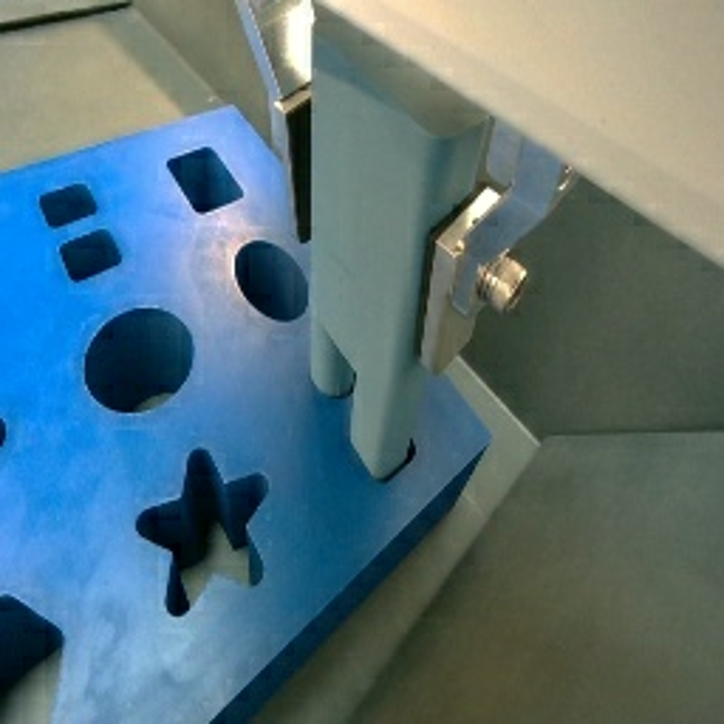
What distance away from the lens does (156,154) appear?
0.252 metres

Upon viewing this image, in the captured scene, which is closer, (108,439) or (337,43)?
(337,43)

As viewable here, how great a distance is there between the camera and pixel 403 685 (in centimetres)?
17.5

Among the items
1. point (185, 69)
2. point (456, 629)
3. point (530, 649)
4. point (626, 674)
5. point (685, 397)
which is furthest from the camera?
point (185, 69)

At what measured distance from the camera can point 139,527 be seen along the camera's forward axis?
16.6 cm

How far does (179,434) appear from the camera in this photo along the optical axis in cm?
18.3

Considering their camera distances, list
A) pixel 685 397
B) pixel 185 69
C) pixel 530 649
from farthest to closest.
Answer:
pixel 185 69 → pixel 685 397 → pixel 530 649

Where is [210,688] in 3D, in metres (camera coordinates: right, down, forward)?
(-0.046, 0.079, 0.141)

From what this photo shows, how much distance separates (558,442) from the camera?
0.803ft

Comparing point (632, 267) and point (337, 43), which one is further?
point (632, 267)

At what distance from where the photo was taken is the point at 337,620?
185 mm

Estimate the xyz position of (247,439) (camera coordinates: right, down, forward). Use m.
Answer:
(-0.045, 0.025, 0.186)

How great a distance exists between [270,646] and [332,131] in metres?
0.127

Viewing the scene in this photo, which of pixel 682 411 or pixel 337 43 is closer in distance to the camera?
pixel 337 43

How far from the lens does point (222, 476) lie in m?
0.177

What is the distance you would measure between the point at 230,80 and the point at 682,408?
1.184ft

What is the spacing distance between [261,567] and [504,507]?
0.427 ft

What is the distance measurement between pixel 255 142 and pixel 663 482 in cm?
26.2

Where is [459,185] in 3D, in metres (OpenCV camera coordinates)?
(0.027, -0.034, 0.114)

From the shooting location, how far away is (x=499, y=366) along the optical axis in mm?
266

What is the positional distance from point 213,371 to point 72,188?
0.399 feet

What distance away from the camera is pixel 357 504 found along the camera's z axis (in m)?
0.180

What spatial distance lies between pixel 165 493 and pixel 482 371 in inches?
7.39
